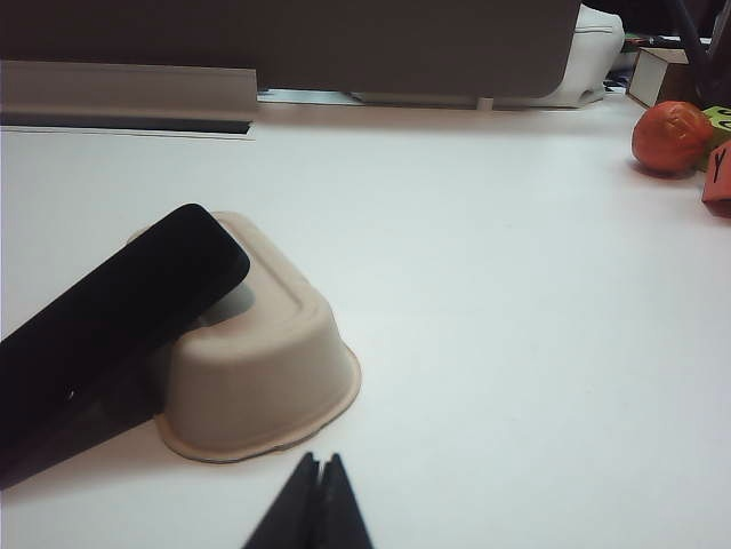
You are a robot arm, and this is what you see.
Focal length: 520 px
Operator: From the tips of the fingers, how far is it to the black glossy rectangular phone?
Robot: around 18.9 centimeters
